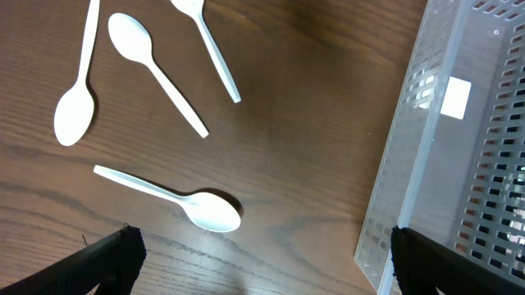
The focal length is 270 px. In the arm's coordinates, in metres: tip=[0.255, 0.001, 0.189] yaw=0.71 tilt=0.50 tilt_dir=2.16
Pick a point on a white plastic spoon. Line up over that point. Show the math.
White plastic spoon: at (212, 213)
Going straight down, the gripper lands at: (250, 184)
Offset right in the picture: about -0.042 m
Offset up in the picture: about -0.031 m
Picture right, in the arm's axes = (cos(yaw), sin(yaw)) = (cos(0.71), sin(0.71)) = (0.758, 0.652)
Picture up, in the arm's axes = (-sin(yaw), cos(yaw)) = (-0.652, 0.758)
Move = offset right * picture right + offset up * picture up = -0.042 * (0.758, 0.652) + (-0.031) * (-0.652, 0.758) = (-0.012, -0.051) m
New position = tip + move = (0.255, 0.001) + (-0.012, -0.051) = (0.243, -0.050) m
Length of the move = sqrt((-0.012)^2 + (-0.051)^2) = 0.052 m
Lined up already (within 0.02 m)? 0.052 >= 0.02, so no
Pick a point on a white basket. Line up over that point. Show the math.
White basket: at (449, 191)
Going straight down, the gripper lands at: (250, 184)
Offset right in the picture: about 0.229 m
Offset up in the picture: about -0.005 m
Picture right, in the arm's axes = (cos(yaw), sin(yaw)) = (cos(0.71), sin(0.71)) = (0.758, 0.652)
Picture up, in the arm's axes = (-sin(yaw), cos(yaw)) = (-0.652, 0.758)
Move = offset right * picture right + offset up * picture up = 0.229 * (0.758, 0.652) + (-0.005) * (-0.652, 0.758) = (0.177, 0.146) m
New position = tip + move = (0.255, 0.001) + (0.177, 0.146) = (0.432, 0.147) m
Length of the move = sqrt(0.177^2 + 0.146^2) = 0.229 m
Lined up already (within 0.02 m)? 0.229 >= 0.02, so no
